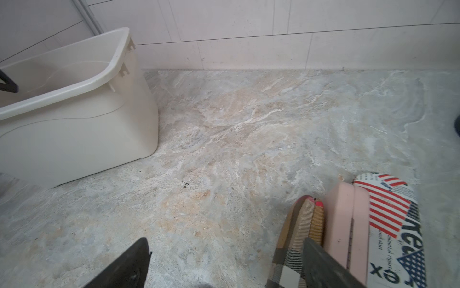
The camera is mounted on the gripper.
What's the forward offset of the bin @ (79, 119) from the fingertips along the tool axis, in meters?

0.168 m

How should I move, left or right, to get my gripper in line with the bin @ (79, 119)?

Left

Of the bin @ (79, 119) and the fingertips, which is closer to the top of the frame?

The bin @ (79, 119)

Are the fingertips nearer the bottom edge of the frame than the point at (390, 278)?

No

